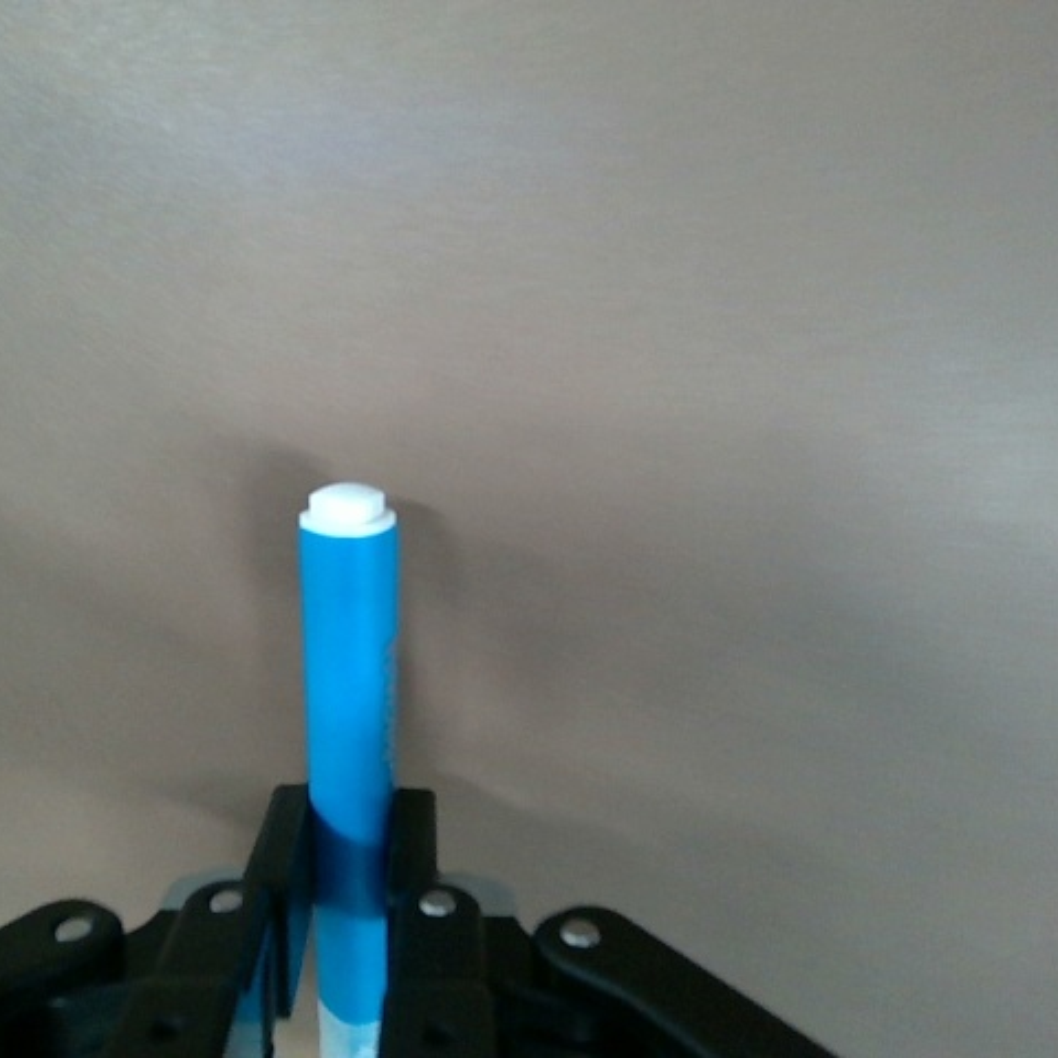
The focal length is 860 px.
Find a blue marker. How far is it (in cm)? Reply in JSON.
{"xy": [349, 527], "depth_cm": 12.3}
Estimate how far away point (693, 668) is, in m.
0.158
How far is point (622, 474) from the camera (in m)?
0.150
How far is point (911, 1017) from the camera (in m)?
0.174
